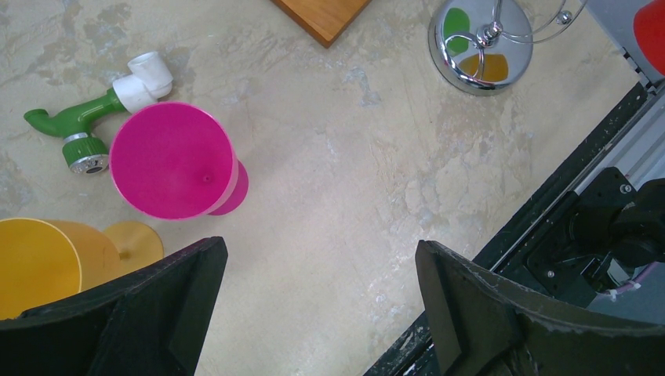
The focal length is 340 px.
How far ahead of the fingertips is the yellow cup located at (x=63, y=258), measured along the gripper's pointing direction? Answer in a sentence.
Answer:
The yellow cup located at (x=63, y=258) is 69 mm ahead.
Left or right: where is the green pipe fitting located at (x=67, y=125) relative to the jaws? Tell me briefly.
Answer:
Should be left.
Lateral offset, tool tip to the yellow cup located at (x=63, y=258)? Tell me briefly.
Answer:
Estimate: 231 mm to the left.
Depth estimate for the green pipe fitting located at (x=67, y=125), please. Tell me briefly.
Answer:
Looks like 348 mm.
